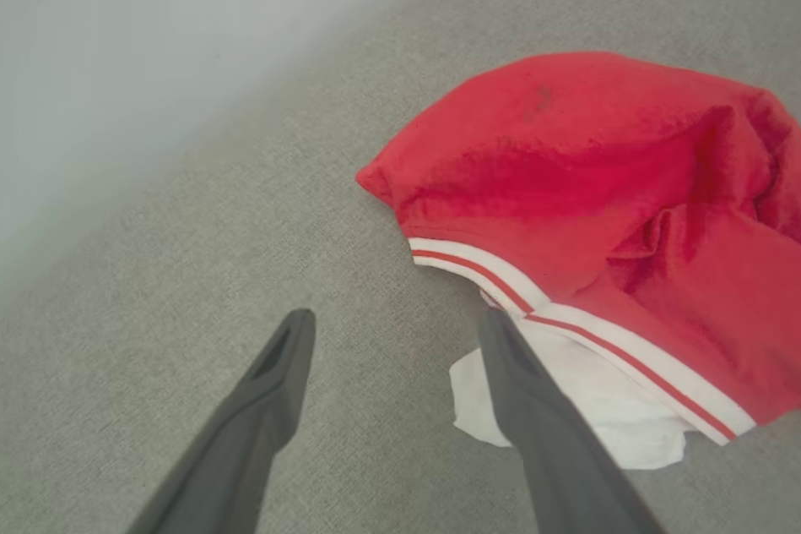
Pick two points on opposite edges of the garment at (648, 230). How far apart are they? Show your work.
Physical span ≈ 13.7 cm
Edges: (581, 344), (736, 83)
Span in the image = √((736 − 581)² + (344 − 83)²) = 304 px
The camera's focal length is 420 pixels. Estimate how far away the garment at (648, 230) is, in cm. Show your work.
Depth = focal length × physical span / span in the image = 420 × 13.7 / 304 = 18.9 cm
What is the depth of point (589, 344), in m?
0.185
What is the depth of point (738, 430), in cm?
16.6
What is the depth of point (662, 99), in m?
0.168
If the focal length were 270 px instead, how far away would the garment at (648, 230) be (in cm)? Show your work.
Depth = focal length × physical span / span in the image = 270 × 13.7 / 304 = 12.2 cm
